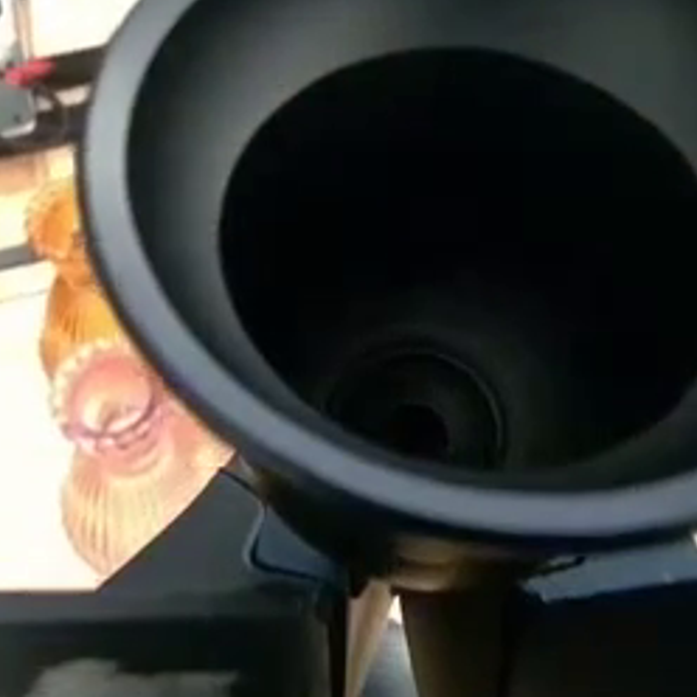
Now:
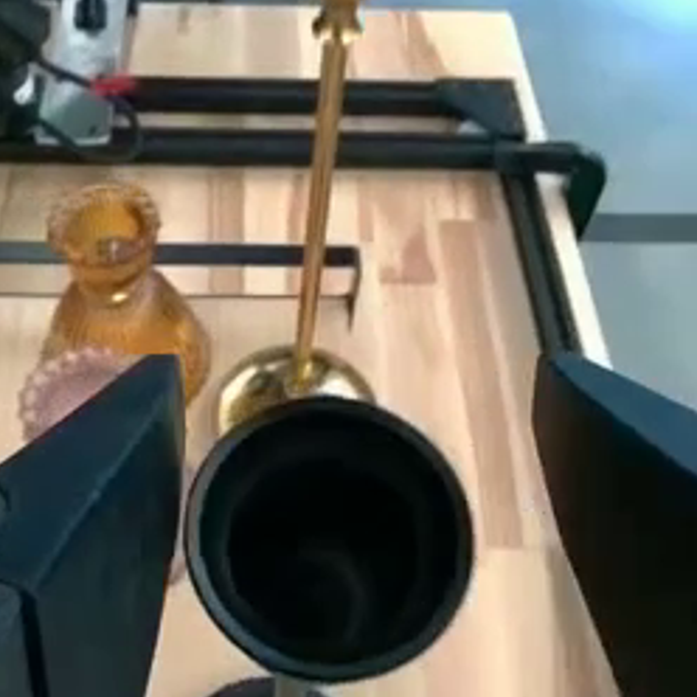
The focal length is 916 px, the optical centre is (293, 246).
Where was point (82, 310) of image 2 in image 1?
[76, 305]
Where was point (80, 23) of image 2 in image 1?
out of view
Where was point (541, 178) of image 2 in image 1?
hidden
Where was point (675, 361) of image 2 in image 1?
hidden
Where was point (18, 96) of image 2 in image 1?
out of view
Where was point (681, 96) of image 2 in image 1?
out of view
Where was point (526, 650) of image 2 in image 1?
hidden
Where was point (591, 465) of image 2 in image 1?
on the gripper
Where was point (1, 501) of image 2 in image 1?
on the gripper
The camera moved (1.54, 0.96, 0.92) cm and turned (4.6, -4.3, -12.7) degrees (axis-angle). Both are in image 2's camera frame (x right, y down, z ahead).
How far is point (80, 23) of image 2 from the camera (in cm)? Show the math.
In image 1: out of view, so can't triangulate
Depth ≈ 72.7 cm
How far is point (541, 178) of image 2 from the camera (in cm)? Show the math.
In image 1: hidden, so can't triangulate
Depth ≈ 64.6 cm
